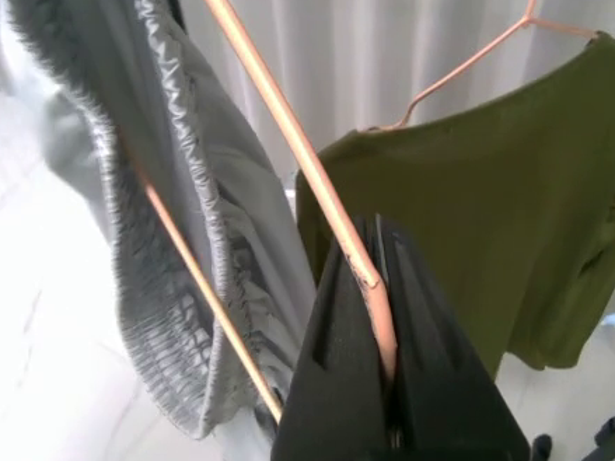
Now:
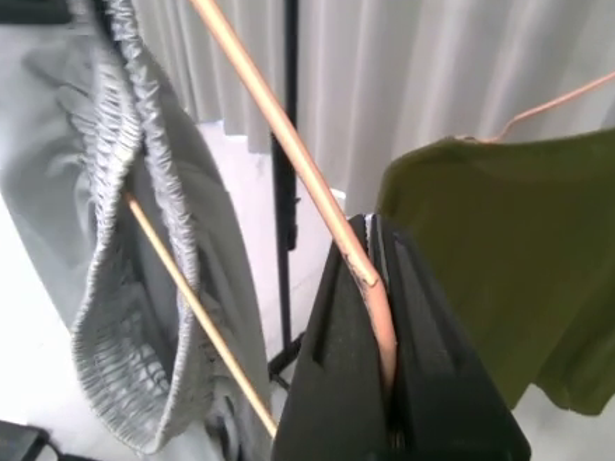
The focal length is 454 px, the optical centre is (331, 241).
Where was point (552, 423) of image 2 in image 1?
[536, 379]
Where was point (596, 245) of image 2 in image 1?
[529, 208]
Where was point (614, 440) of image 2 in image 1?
[596, 384]
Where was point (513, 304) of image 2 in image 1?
[463, 281]
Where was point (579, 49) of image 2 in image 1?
[488, 11]
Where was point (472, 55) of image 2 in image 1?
[388, 34]
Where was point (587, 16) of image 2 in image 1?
out of view
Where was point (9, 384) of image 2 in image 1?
out of view
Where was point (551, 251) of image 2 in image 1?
[487, 222]
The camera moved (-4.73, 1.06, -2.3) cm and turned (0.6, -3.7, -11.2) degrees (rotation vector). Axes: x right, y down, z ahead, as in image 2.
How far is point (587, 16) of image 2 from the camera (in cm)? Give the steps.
In image 1: out of view, so can't triangulate
Depth ≈ 90.4 cm
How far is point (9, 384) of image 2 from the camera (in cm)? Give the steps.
In image 1: out of view, so can't triangulate
Depth ≈ 117.8 cm
